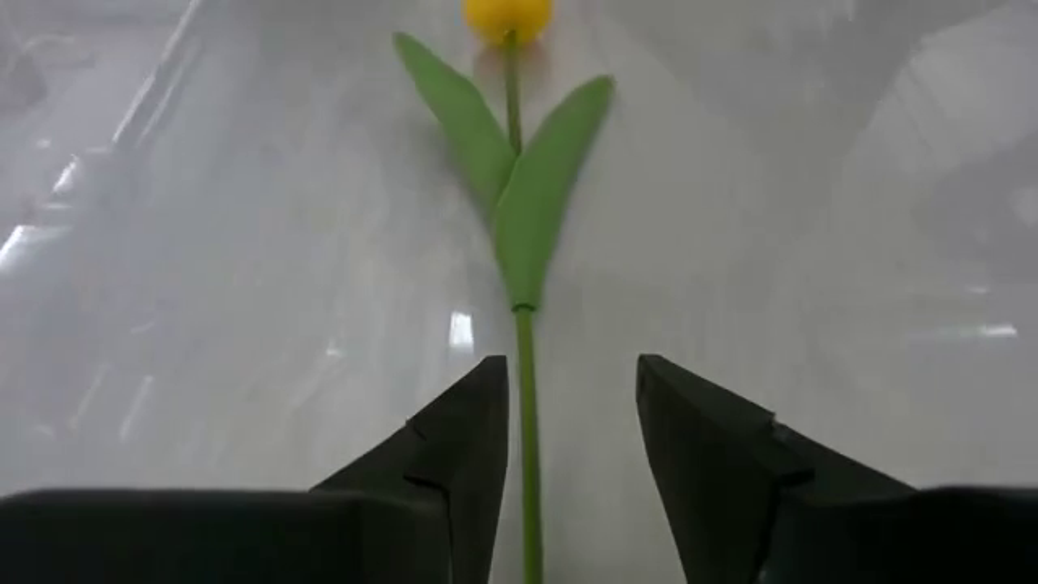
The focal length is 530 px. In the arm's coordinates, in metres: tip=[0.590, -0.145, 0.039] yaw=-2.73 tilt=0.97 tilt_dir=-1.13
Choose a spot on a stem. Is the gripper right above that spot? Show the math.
Stem: at (524, 313)
Going straight down, the gripper lands at: (566, 439)
Error right in the picture ~ -0.011 m
Error up in the picture ~ 0.037 m
Picture right, in the arm's axes = (cos(yaw), sin(yaw)) = (cos(-2.73), sin(-2.73)) = (-0.916, -0.400)
Picture up, in the arm's axes = (-sin(yaw), cos(yaw)) = (0.400, -0.916)
Move = error right * picture right + error up * picture up = -0.011 * (-0.916, -0.400) + 0.037 * (0.400, -0.916) = (0.025, -0.029) m
New position = tip + move = (0.590, -0.145) + (0.025, -0.029) = (0.615, -0.174) m
Distance to move = sqrt(0.025**2 + (-0.029)**2) = 0.038 m
Lined up (within 0.02 m)? 0.038 >= 0.02, so no
